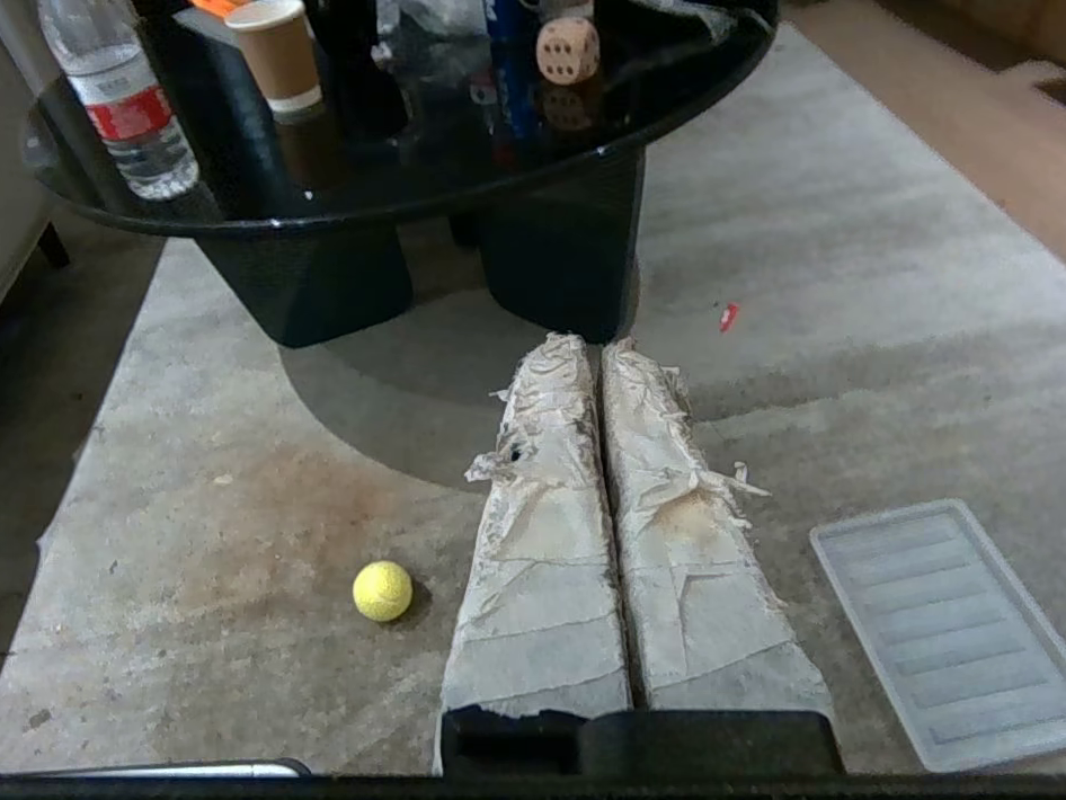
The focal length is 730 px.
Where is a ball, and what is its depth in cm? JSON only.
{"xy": [381, 589], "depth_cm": 80.2}
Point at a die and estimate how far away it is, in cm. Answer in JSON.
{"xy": [568, 51], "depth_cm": 72.1}
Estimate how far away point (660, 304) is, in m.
1.16
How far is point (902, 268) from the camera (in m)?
1.15
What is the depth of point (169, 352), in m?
1.24
